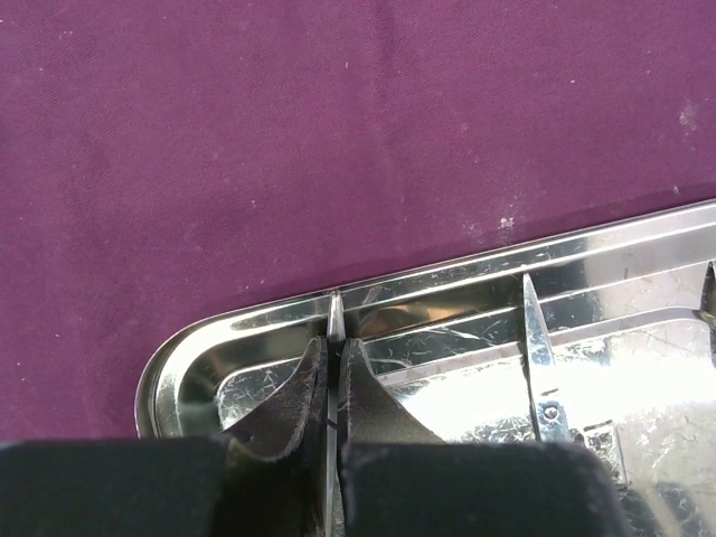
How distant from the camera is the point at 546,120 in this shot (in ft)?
0.468

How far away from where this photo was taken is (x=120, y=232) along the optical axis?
14.5cm

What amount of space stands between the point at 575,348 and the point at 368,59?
0.392 feet

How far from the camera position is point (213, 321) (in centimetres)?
14.6

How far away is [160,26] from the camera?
13.9 cm

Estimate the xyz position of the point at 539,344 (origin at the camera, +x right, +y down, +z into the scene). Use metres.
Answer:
(0.060, 0.025, 0.149)

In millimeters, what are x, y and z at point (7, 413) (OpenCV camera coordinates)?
(-126, 50, 151)

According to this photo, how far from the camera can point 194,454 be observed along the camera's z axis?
0.032 m

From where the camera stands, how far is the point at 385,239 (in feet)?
0.480

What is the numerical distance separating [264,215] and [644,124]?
0.130 m

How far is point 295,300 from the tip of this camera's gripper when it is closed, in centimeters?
2.1

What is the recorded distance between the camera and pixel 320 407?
0.089 metres

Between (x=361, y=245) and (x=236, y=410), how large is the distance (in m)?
0.072

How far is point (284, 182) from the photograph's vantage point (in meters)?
0.144

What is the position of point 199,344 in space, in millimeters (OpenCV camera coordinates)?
(-56, 24, 146)

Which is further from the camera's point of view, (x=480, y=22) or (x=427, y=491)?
(x=480, y=22)

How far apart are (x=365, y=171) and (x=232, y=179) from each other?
0.145 ft

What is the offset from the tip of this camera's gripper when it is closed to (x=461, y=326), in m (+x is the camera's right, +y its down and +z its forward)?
(0.041, -0.006, 0.000)

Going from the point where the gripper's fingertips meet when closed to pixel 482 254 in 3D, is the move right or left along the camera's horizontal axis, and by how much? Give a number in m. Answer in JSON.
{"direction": "right", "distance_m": 0.047}

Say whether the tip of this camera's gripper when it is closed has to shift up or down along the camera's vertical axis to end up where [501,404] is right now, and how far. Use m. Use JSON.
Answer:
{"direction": "down", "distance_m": 0.022}

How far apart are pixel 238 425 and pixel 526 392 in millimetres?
108

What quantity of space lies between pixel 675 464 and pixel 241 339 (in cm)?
16.0

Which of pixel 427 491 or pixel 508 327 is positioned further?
pixel 508 327

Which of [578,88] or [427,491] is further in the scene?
[578,88]

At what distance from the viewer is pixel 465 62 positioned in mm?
141
